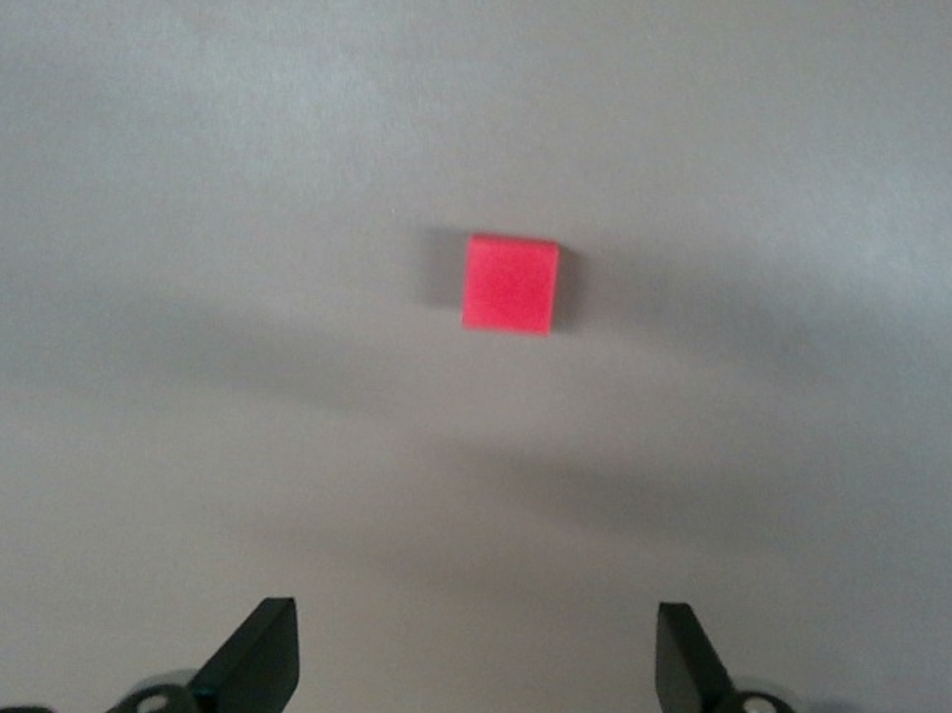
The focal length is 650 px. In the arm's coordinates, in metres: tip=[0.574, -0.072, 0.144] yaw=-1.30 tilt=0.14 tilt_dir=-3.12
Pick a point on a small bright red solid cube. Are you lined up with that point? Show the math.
Small bright red solid cube: at (510, 278)
Spot straight below the gripper: (506, 464)
Gap right in the picture ~ 0.005 m
Gap up in the picture ~ 0.087 m
Picture right, in the arm's axes = (cos(yaw), sin(yaw)) = (cos(-1.30), sin(-1.30)) = (0.267, -0.964)
Picture up, in the arm's axes = (-sin(yaw), cos(yaw)) = (0.964, 0.267)
Move = gap right * picture right + gap up * picture up = 0.005 * (0.267, -0.964) + 0.087 * (0.964, 0.267) = (0.085, 0.018) m
Target = tip + move = (0.574, -0.072) + (0.085, 0.018) = (0.659, -0.054) m
Distance to move = sqrt(0.085**2 + 0.018**2) = 0.087 m
Lined up (within 0.02 m)? 0.087 >= 0.02, so no
